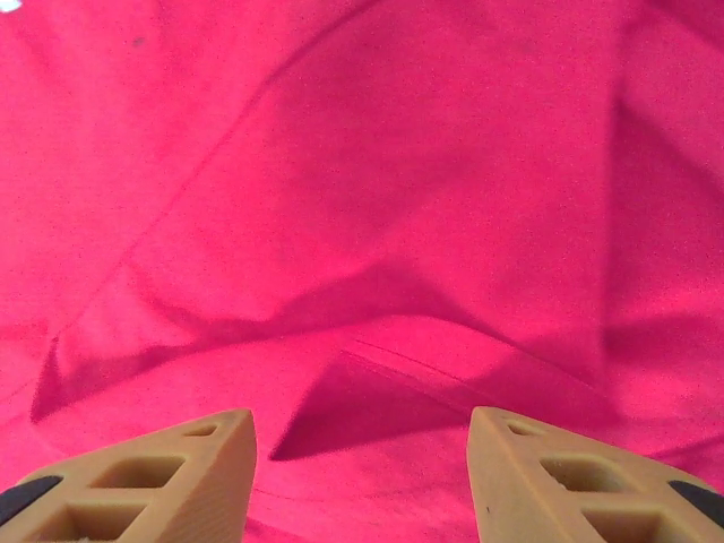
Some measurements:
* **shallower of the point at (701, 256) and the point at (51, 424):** the point at (701, 256)
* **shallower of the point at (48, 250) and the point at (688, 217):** the point at (688, 217)
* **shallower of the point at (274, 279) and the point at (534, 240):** the point at (534, 240)
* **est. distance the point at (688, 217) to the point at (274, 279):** 118 millimetres
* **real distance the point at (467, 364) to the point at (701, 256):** 67 millimetres
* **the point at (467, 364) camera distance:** 135 millimetres
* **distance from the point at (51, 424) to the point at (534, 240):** 168 millimetres
